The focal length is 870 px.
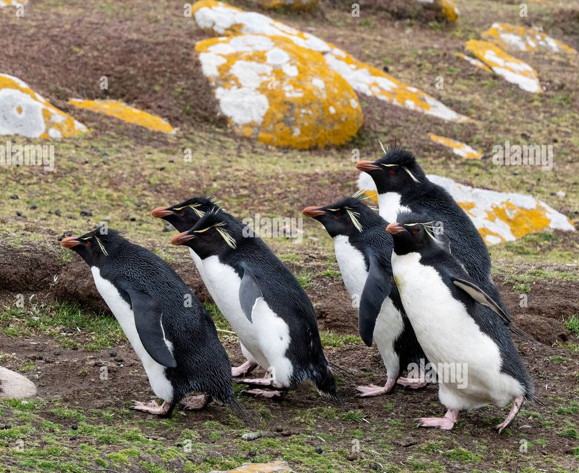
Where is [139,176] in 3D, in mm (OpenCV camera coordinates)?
(-1941, -775, 11217)

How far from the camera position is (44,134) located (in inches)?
456

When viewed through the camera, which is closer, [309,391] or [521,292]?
[309,391]

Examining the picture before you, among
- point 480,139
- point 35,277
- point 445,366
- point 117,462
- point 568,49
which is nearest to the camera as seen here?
point 117,462

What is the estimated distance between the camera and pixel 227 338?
771cm

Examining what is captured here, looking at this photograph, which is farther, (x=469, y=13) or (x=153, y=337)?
(x=469, y=13)

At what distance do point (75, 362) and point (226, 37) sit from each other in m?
9.65

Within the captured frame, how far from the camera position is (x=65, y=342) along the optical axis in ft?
23.2

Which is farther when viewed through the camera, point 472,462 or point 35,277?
point 35,277

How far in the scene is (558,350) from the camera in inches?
291

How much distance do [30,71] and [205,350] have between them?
27.8ft

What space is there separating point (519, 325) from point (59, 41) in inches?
377

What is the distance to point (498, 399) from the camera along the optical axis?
5933mm

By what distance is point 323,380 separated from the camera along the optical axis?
20.5ft

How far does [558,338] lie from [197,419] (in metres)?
3.46

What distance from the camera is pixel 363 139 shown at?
13756mm

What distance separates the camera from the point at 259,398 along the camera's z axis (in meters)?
6.29

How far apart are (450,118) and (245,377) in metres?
9.12

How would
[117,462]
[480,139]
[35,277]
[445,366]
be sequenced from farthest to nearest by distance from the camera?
[480,139] → [35,277] → [445,366] → [117,462]

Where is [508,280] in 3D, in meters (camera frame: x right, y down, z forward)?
(2.14, 0.43, 8.51)

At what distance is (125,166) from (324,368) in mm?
6007

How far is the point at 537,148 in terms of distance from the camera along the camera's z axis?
14146 millimetres

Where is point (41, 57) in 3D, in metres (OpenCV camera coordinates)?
(-3.86, -2.78, 13.49)
